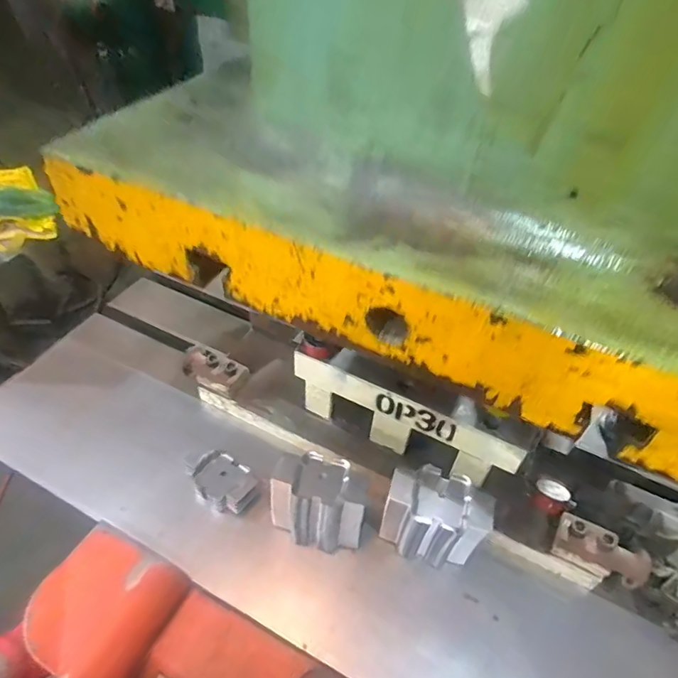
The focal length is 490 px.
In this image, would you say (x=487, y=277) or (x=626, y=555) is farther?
(x=626, y=555)

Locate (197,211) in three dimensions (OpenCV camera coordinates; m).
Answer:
(-0.100, -0.090, 0.345)

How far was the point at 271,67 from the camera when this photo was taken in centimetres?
35.8

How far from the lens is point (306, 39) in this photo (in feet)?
1.071

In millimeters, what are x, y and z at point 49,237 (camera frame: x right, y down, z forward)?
(-964, -340, 1622)

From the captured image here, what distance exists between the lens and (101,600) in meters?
0.487

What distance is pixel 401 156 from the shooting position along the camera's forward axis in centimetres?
32.7

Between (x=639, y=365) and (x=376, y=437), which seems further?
(x=376, y=437)

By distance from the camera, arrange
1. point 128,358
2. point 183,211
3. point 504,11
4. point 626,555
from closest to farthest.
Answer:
point 504,11, point 183,211, point 626,555, point 128,358

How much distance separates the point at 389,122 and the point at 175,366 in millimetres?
508

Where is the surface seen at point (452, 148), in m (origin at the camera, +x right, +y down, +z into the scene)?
(0.072, -0.121, 0.309)

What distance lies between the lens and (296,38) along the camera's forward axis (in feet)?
1.085

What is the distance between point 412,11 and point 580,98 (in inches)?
4.17

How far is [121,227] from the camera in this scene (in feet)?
1.293

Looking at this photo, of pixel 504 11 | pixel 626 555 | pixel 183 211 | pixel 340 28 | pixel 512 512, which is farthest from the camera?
pixel 512 512

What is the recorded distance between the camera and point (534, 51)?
0.851 ft

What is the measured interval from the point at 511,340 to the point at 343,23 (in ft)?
0.729

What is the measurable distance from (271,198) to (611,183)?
0.214m

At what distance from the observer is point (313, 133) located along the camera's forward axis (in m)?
0.351

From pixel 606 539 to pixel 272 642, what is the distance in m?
0.366

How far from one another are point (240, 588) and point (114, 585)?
5.12 inches

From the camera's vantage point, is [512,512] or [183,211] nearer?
[183,211]

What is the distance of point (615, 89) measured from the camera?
10.10 inches
